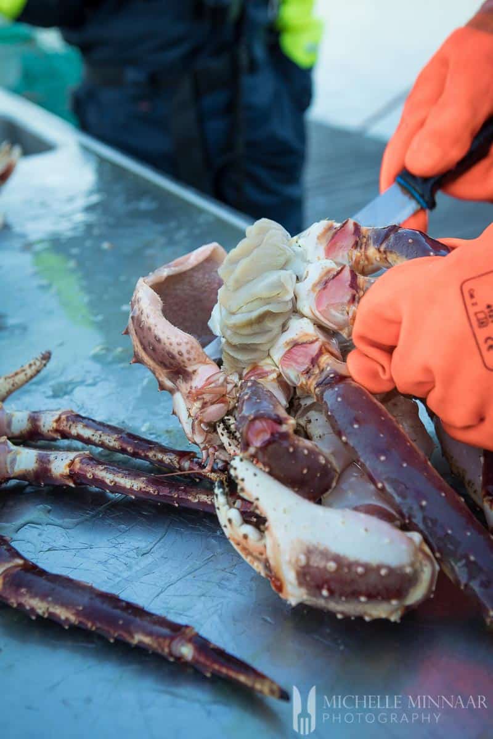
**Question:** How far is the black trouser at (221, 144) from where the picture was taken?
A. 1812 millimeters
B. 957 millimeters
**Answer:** A

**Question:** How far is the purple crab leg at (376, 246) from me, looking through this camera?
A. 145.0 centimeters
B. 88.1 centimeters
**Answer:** B

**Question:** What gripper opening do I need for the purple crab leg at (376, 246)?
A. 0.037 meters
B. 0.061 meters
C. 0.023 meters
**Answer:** A

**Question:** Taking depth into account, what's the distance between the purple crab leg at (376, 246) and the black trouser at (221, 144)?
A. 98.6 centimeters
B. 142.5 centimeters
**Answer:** A

